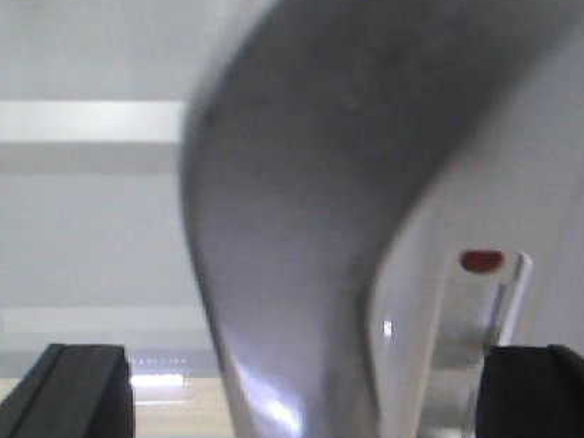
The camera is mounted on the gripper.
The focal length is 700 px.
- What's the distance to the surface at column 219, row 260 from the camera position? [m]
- Approximately 0.083 m
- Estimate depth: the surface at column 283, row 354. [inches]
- Approximately 3.7 in
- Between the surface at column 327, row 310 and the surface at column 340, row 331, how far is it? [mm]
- Approximately 4 mm
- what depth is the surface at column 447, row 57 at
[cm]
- Approximately 6.9 cm
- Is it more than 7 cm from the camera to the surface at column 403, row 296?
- Yep
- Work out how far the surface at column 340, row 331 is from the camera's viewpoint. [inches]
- Approximately 3.6 in
